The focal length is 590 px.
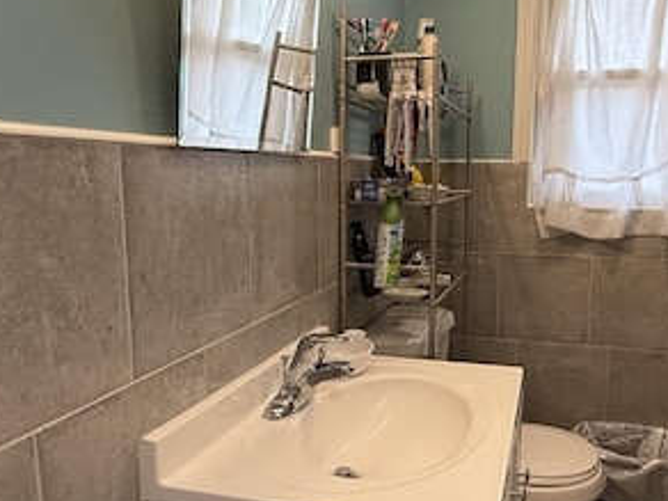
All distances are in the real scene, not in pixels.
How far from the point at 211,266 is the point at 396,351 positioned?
2.34ft

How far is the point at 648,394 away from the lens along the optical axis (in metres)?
1.90

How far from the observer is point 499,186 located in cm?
203

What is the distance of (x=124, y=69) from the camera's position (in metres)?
0.84

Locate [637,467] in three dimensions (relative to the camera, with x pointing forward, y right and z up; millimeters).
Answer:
(1733, 965, -688)

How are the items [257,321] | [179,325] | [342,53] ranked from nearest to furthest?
[179,325] → [257,321] → [342,53]

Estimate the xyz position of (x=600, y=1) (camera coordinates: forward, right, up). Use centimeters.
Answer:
(188, 91, 84)

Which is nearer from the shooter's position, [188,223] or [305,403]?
[188,223]

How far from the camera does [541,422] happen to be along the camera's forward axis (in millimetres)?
2072

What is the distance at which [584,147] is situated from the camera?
1.92 metres

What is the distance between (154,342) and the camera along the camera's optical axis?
89 centimetres

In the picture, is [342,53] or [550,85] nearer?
[342,53]

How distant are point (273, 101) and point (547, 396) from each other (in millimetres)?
1492

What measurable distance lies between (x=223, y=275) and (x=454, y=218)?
123 centimetres

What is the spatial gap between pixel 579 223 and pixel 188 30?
1.46m

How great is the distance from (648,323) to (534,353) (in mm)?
406

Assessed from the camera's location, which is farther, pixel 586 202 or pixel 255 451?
pixel 586 202

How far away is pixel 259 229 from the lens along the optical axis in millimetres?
1166

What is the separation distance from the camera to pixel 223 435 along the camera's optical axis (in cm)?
102

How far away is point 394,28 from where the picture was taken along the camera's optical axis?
1595 millimetres

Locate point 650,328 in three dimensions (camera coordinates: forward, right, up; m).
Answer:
(1.88, 1.09, -0.27)

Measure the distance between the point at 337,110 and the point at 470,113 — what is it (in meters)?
0.72

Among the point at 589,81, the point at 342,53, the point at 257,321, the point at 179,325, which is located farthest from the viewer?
the point at 589,81
